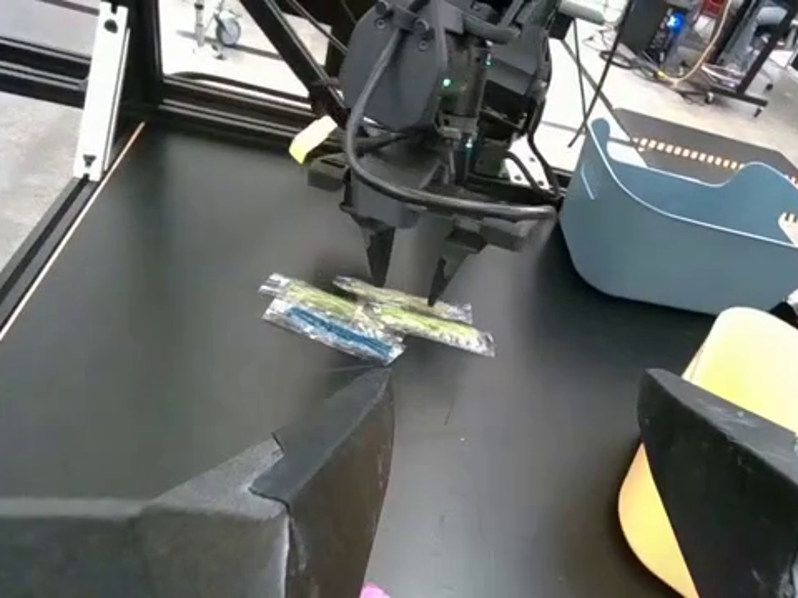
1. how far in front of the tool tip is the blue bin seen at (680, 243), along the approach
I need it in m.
To be level with the blue bin seen at (680, 243), the gripper must still advance 0.394 metres.
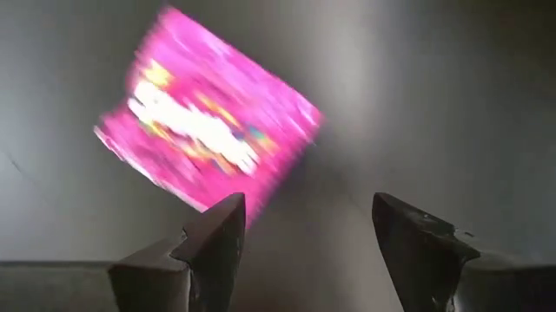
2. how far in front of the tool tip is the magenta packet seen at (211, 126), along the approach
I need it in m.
To be level with the magenta packet seen at (211, 126), the gripper must still advance 0.030 metres.
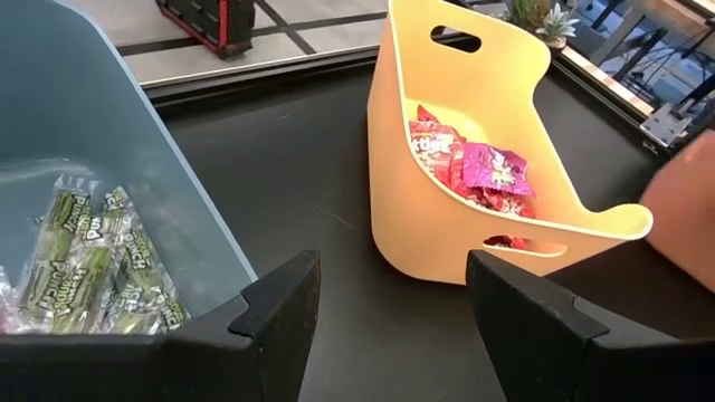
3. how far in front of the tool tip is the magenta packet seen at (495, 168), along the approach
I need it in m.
To be level with the magenta packet seen at (495, 168), the gripper must still advance 0.227 metres.
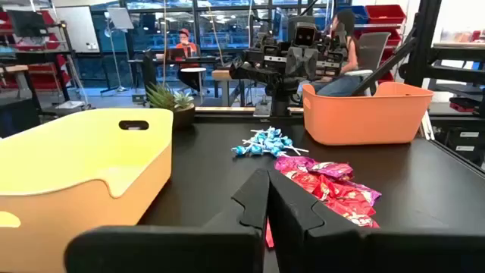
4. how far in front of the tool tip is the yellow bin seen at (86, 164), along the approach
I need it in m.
To be level with the yellow bin seen at (86, 164), the gripper must still advance 0.291 metres.
